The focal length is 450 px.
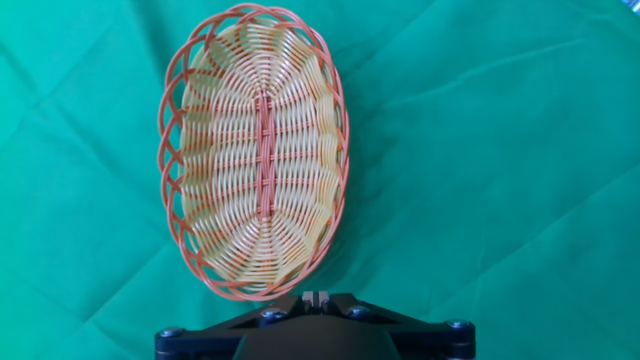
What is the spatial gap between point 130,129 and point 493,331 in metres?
0.34

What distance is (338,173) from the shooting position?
321 mm

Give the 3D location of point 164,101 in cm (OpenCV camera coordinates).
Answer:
(-11.8, -5.5, 33.8)

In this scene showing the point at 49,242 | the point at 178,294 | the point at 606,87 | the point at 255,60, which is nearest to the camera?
the point at 606,87

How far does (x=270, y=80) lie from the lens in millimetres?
356

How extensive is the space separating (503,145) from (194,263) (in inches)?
9.64

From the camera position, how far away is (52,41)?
1.348 feet

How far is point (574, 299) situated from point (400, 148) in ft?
0.53

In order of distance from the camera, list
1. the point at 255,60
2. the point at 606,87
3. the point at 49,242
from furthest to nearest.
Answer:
the point at 49,242, the point at 255,60, the point at 606,87

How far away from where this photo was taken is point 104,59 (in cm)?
39.9

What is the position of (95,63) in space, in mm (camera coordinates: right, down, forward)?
(-201, -99, 401)

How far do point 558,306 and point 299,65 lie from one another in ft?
0.84

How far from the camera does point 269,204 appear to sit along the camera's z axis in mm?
359

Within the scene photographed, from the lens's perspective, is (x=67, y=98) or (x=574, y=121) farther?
(x=67, y=98)

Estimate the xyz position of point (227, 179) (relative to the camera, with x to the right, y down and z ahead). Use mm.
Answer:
(-77, 3, 365)

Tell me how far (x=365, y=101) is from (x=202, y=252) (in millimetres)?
173

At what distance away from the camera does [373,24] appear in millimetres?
344

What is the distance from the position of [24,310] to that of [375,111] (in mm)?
374

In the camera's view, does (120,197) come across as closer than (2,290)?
Yes

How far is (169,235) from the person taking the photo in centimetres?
38.8

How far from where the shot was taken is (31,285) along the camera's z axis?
16.61 inches

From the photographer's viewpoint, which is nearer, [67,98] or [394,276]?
[394,276]

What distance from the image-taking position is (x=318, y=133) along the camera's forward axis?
13.68 inches
